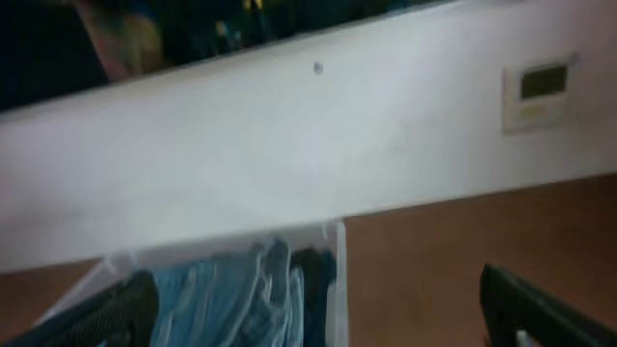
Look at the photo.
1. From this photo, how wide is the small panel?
5.2 cm
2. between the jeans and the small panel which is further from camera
the small panel
